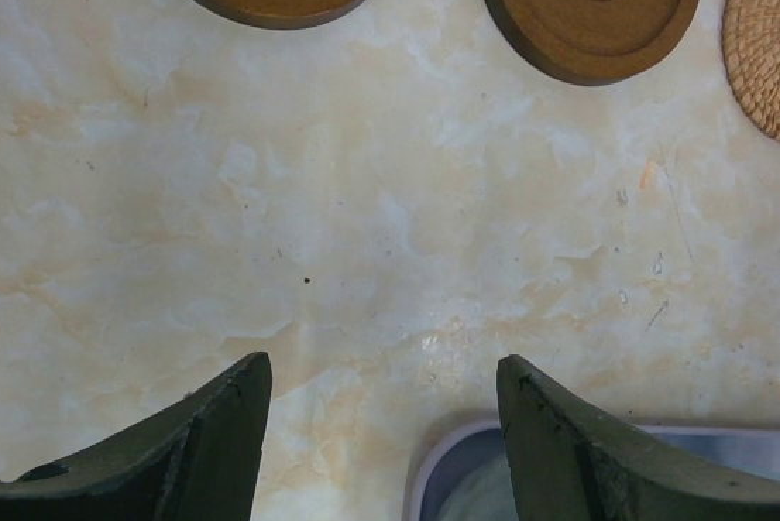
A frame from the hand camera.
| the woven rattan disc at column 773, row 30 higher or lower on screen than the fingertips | higher |
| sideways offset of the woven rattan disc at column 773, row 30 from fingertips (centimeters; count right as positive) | 19.1 |
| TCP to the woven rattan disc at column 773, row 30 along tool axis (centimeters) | 19.5 |
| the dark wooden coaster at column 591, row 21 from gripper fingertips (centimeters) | 19.0 |
